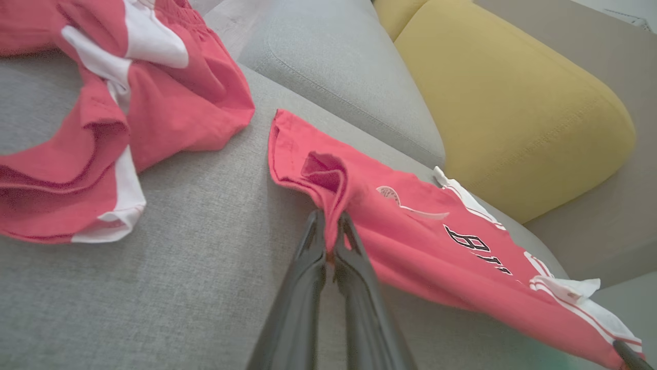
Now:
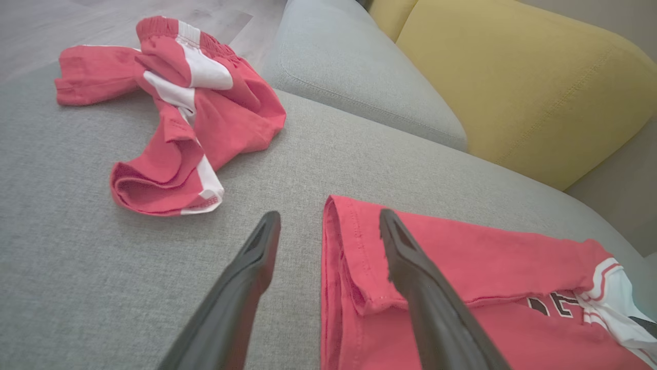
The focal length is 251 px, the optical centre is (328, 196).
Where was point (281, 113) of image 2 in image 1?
[249, 107]
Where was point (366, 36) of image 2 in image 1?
[365, 29]
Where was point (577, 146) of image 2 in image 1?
[546, 185]
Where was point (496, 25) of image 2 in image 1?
[494, 48]
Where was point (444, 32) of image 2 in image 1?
[443, 43]
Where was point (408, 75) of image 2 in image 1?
[401, 80]
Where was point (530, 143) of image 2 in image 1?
[504, 174]
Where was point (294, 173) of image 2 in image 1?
[250, 186]
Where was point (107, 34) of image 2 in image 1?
out of view
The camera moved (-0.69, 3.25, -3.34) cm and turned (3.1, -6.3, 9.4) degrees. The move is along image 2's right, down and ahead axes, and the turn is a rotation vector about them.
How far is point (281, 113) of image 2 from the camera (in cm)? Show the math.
Same point in image 1: (249, 107)
Lens distortion: small
With the camera's turn undone = (249, 107) rotated by (-3.1, 6.3, -9.4) degrees = (268, 136)
Parallax in y = 136 - 113 = 23 px
Pixels from centre = 136 - 196 = -60 px
Depth = (focal length * move down - pixels from centre * move ahead) / parallax = (251 * 3.25 - (-60) * (-3.34)) / 23 = (815.75 - 200.4) / 23 = 615.35 / 23 = 26.8 cm
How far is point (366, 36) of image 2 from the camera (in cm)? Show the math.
Same point in image 1: (365, 29)
Lens distortion: small
With the camera's turn undone = (365, 29) rotated by (-3.1, 6.3, -9.4) degrees = (365, 40)
Parallax in y = 40 - 36 = 4 px, too small to triangulate
Estimated depth: about 95.1 cm
